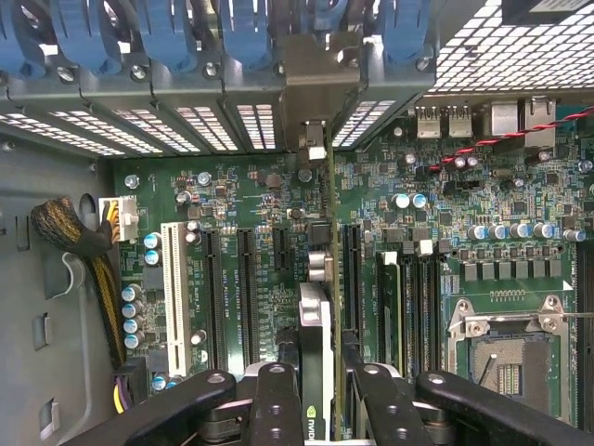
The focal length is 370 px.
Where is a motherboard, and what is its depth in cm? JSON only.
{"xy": [458, 259], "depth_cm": 21.9}
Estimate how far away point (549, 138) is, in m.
0.188
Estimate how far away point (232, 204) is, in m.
0.213
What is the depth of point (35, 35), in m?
0.096
